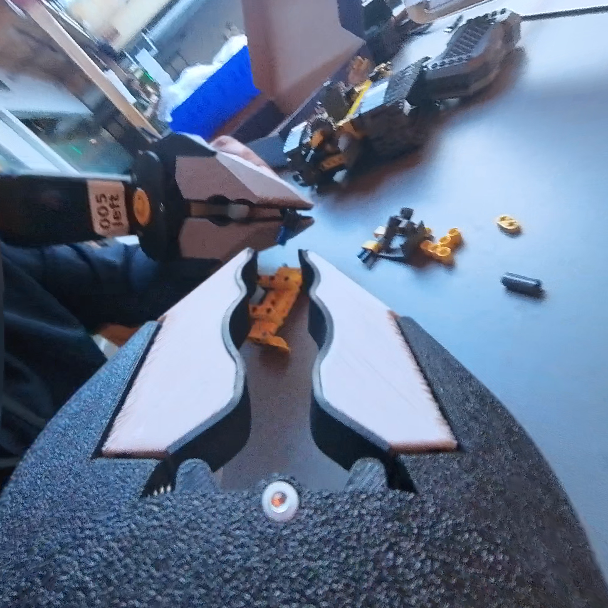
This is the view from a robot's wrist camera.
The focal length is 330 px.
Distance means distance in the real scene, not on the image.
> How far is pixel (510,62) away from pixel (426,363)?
The estimated distance from pixel (426,363) to pixel (510,62) is 39.7 cm.
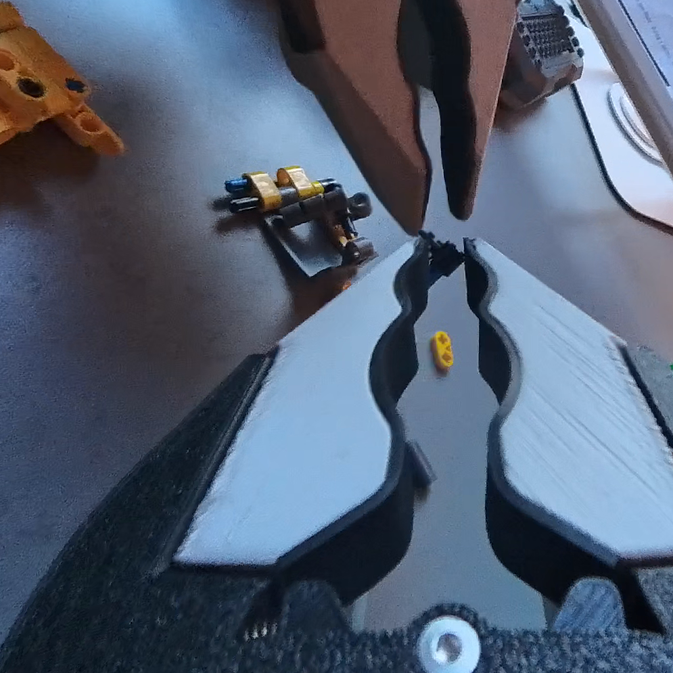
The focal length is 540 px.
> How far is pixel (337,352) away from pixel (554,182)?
The estimated distance from pixel (554,182) to pixel (337,352) is 29.1 cm.
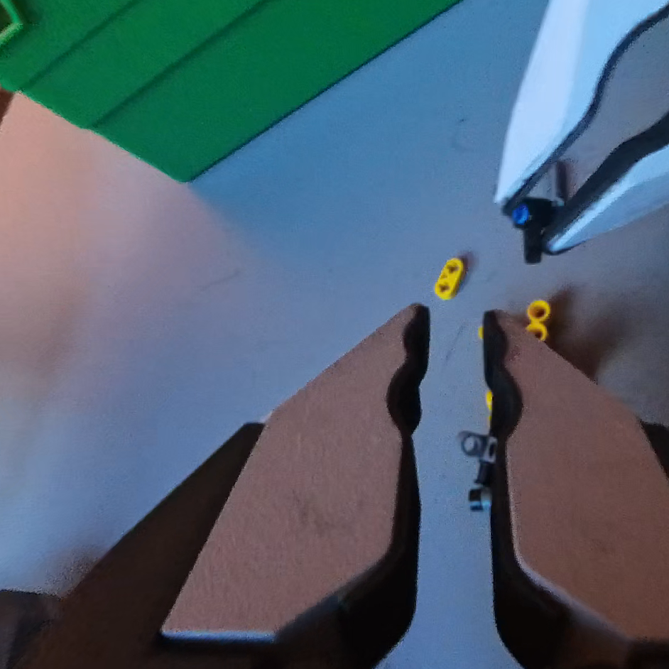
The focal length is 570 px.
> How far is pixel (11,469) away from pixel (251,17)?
The estimated distance from pixel (251,17) to pixel (11,469) is 22.9 cm.
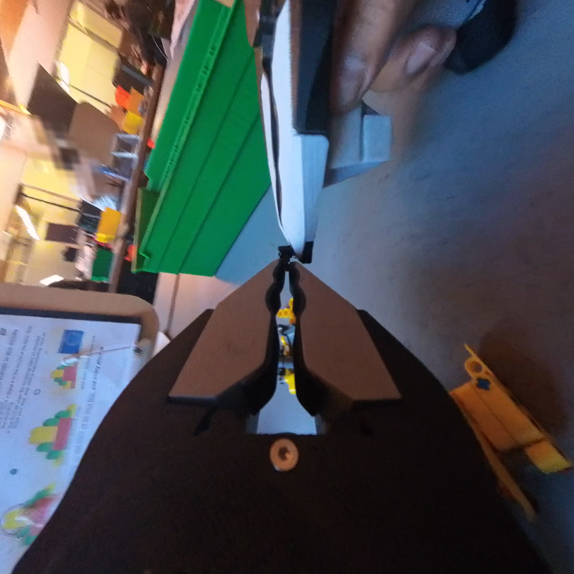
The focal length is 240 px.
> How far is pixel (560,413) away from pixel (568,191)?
The estimated distance from pixel (568,191) to pixel (560,413) is 8.9 cm.
